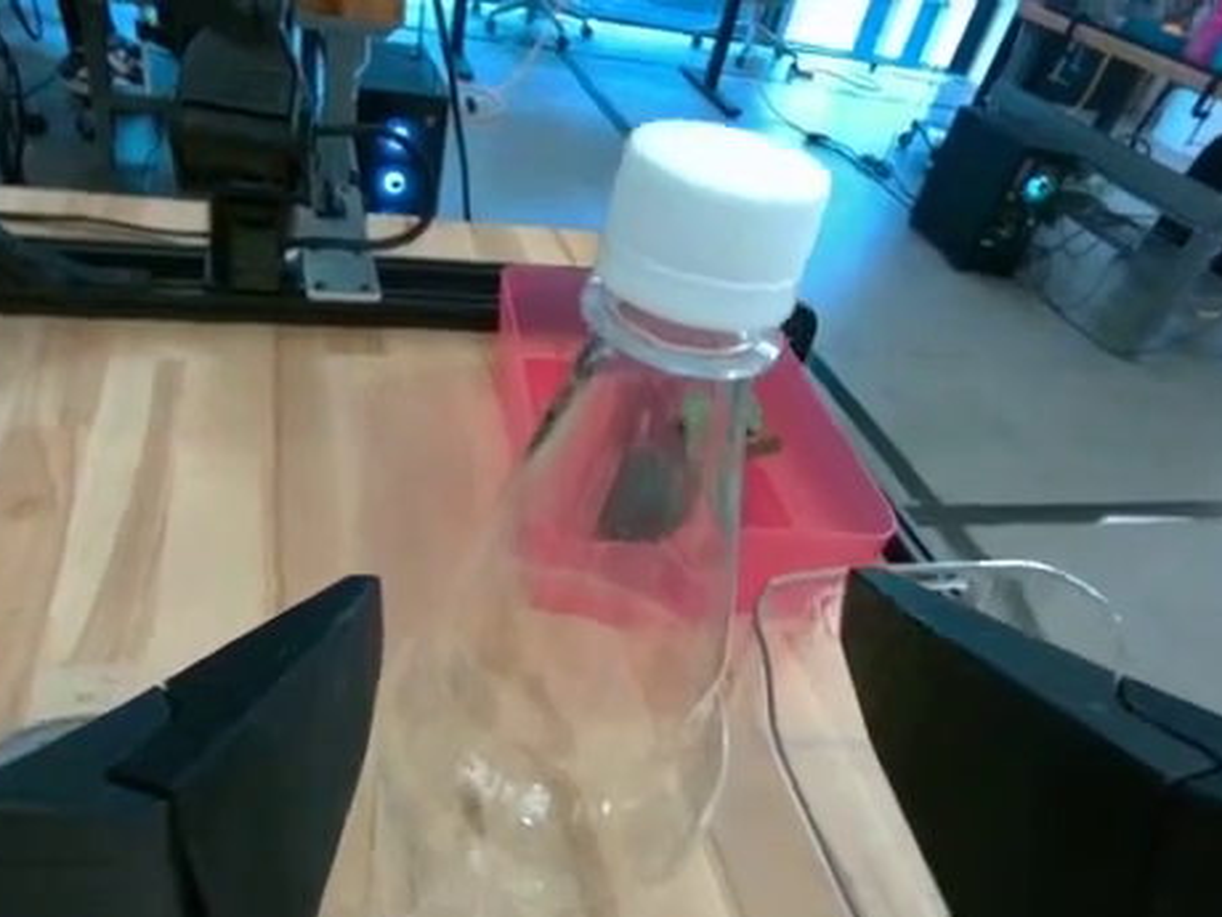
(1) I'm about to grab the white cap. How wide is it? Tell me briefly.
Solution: The white cap is roughly 2.8 cm across.
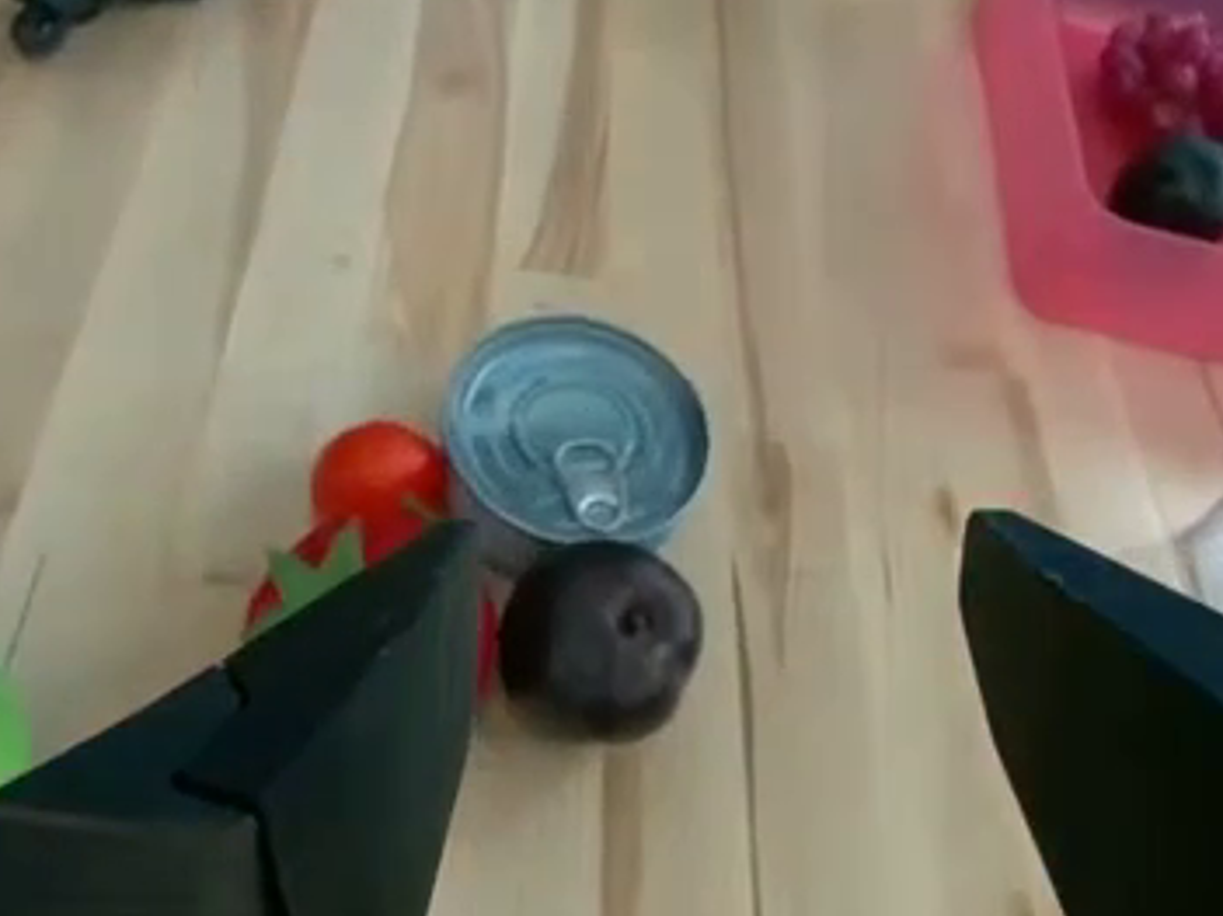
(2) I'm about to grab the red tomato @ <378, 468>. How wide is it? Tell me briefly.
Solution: The red tomato @ <378, 468> is roughly 2.6 cm across.
